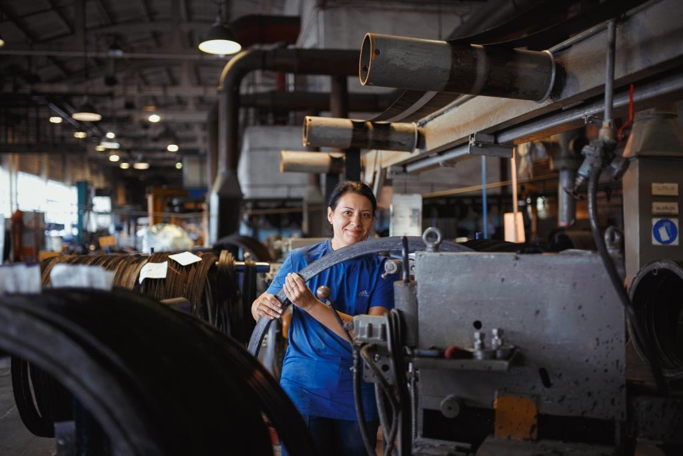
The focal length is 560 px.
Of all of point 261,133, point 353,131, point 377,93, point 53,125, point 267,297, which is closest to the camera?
point 267,297

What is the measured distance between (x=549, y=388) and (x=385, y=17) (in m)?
10.1

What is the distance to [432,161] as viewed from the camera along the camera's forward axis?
3.24m

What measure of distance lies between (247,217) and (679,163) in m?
10.3

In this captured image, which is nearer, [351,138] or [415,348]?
[415,348]

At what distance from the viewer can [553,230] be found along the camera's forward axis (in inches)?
305

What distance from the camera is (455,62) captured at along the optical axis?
1.63 m

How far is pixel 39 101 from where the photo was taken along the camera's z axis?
1269cm

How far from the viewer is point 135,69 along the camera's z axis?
47.1 ft

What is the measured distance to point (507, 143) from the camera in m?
2.47

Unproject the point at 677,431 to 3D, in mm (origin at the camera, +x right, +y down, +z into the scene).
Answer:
(709, 429, 1186)

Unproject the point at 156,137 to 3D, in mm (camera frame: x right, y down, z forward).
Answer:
(-5811, -2827, 17656)

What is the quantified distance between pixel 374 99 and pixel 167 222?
24.7 ft

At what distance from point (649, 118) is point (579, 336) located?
326 centimetres

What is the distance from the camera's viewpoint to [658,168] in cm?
393

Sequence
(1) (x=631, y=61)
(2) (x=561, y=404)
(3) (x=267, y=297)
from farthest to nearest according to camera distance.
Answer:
(3) (x=267, y=297)
(1) (x=631, y=61)
(2) (x=561, y=404)

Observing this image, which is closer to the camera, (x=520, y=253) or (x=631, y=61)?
(x=520, y=253)

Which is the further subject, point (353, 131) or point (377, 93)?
point (377, 93)

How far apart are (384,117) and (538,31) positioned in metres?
1.26

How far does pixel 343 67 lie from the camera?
7.43 meters

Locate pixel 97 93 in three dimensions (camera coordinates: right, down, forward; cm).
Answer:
(-541, -297, 1245)

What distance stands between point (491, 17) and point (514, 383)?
473cm

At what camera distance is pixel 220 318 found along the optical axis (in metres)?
3.76
